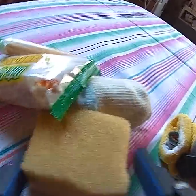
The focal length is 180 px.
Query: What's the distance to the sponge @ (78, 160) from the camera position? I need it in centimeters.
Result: 9.0 centimeters
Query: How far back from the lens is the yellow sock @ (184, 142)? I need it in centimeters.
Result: 12.9 centimeters
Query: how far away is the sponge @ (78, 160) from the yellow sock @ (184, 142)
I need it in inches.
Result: 3.6 inches
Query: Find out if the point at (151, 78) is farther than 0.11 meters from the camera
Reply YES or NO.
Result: YES
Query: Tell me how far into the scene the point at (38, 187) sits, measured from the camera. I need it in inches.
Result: 3.6 inches
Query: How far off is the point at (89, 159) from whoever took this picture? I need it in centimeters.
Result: 9.1 centimeters
